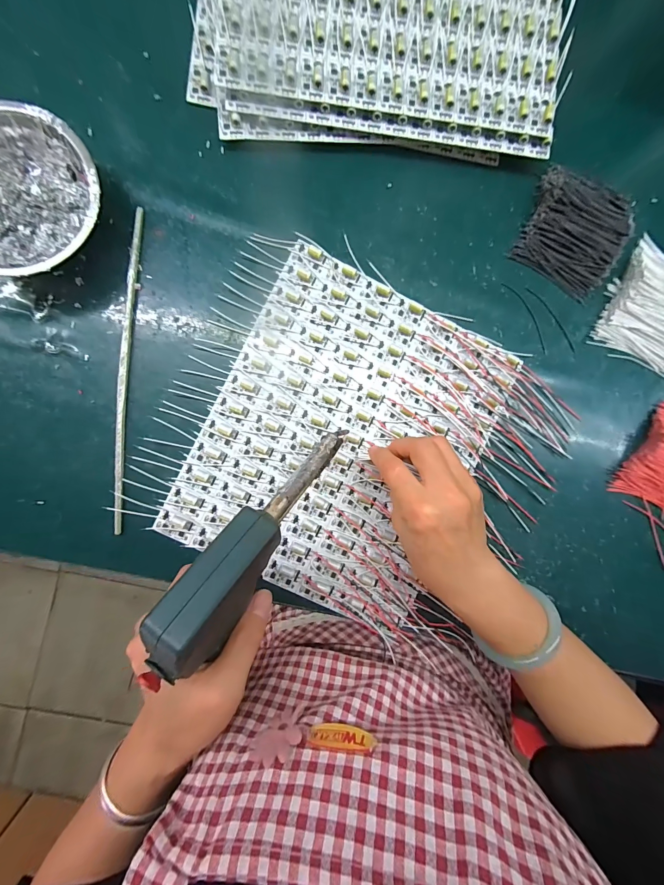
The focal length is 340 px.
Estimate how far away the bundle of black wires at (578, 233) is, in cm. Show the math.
Edges: (603, 185), (551, 281)
Physical size ~ 10.4 cm
Size in pixels = sqrt((603 - 551)**2 + (281 - 185)**2) = 109 px
Depth = focal length * physical size / size in pixels = 340 * 10.4 / 109 = 32.4 cm
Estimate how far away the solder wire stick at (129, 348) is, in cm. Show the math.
Edges: (136, 209), (114, 535)
Physical size ~ 28.2 cm
Size in pixels = sqrt((136 - 114)**2 + (535 - 209)**2) = 327 px
Depth = focal length * physical size / size in pixels = 340 * 28.2 / 327 = 29.3 cm
